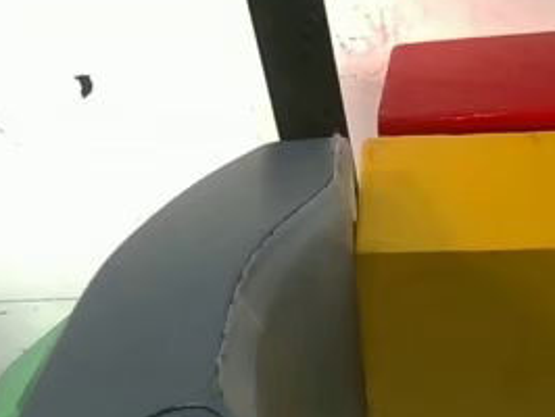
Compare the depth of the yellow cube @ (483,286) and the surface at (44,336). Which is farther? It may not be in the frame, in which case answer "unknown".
The surface at (44,336) is deeper.
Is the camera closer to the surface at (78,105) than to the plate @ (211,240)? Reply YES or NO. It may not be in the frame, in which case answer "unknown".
unknown
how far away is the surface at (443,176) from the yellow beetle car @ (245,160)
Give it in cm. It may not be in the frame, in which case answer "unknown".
unknown
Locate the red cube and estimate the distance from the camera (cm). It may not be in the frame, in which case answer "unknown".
(483,90), 16.3 centimeters
